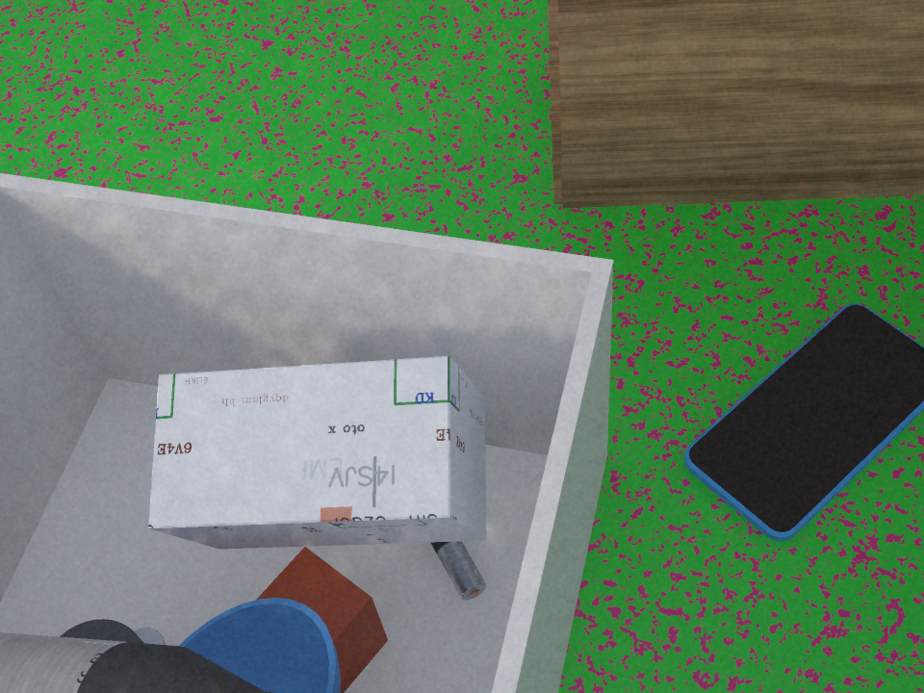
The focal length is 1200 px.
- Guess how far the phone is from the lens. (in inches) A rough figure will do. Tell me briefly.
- About 25 inches.
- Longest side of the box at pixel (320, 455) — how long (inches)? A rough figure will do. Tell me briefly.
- That's around 6 inches.
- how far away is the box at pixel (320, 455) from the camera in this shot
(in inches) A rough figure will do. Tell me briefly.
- The box at pixel (320, 455) sits about 20 inches away.
